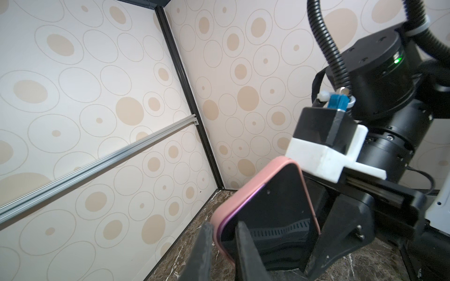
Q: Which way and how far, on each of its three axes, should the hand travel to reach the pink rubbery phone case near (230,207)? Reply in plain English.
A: Roughly 0.2 in to the right, 0.3 in up and 0.4 in forward.
